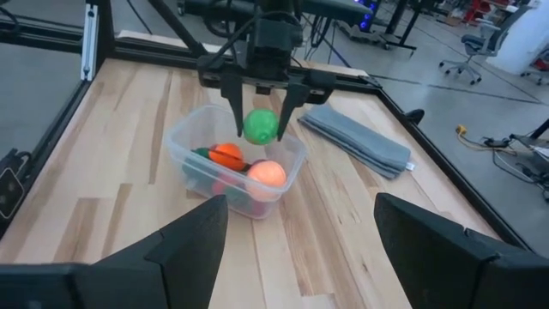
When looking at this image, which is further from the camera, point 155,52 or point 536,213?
point 536,213

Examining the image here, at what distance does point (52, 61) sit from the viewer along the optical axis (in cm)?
55.8

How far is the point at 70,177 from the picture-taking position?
36.8 cm

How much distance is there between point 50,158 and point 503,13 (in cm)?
657.5

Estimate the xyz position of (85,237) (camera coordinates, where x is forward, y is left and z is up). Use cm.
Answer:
(31.4, 21.6, -9.2)

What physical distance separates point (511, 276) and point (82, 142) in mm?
499

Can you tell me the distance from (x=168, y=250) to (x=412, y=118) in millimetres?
778

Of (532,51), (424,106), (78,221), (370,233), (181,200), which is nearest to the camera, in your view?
(78,221)

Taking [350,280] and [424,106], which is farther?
[424,106]

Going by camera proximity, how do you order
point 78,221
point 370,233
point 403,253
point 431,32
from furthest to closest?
point 431,32 > point 370,233 > point 78,221 > point 403,253

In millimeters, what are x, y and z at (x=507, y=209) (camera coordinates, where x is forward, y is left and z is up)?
(2133, -1798, -404)

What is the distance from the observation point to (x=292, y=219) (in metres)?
0.41

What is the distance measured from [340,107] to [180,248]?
0.70 metres

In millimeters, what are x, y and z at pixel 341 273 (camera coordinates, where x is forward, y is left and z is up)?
(361, -87, -152)

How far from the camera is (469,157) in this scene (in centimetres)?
260.4

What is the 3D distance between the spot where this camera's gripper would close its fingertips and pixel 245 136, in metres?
0.26

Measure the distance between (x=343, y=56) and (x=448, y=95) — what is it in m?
1.51

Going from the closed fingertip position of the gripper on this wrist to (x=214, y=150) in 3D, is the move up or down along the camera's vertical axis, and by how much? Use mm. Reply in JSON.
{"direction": "up", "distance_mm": 27}

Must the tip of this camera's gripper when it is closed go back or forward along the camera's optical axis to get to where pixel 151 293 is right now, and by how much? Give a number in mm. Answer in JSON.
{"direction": "back", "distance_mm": 55}

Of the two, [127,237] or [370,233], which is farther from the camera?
[370,233]

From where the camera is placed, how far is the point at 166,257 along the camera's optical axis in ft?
0.20

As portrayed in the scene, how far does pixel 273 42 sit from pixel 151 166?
0.25 metres

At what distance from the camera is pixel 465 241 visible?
0.216ft

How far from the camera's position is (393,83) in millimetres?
3548

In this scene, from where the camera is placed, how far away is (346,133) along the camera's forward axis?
23.36 inches

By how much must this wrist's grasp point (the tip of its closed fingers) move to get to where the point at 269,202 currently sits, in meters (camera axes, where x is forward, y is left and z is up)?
(0.249, 0.018, -0.040)

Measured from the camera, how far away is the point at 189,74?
0.66 m
